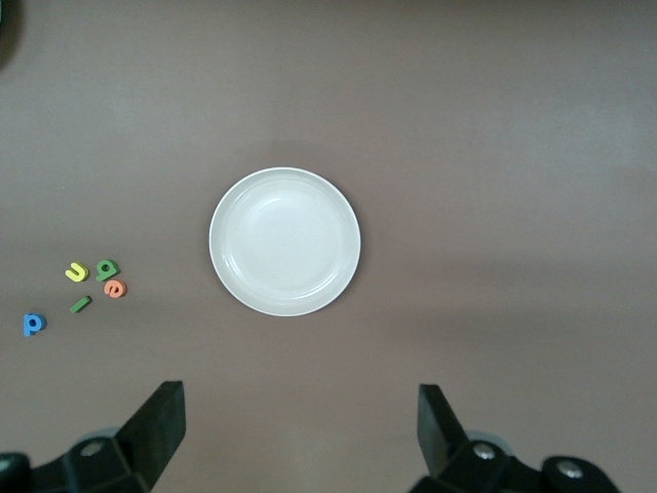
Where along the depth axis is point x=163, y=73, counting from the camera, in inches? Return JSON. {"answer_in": 20.1}
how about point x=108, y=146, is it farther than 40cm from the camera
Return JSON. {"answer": true}
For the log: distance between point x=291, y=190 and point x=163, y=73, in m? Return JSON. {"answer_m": 0.223}
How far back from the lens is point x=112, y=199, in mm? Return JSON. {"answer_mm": 541}
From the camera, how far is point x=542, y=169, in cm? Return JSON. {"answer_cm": 52.4}
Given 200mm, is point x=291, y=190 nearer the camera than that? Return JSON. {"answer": false}
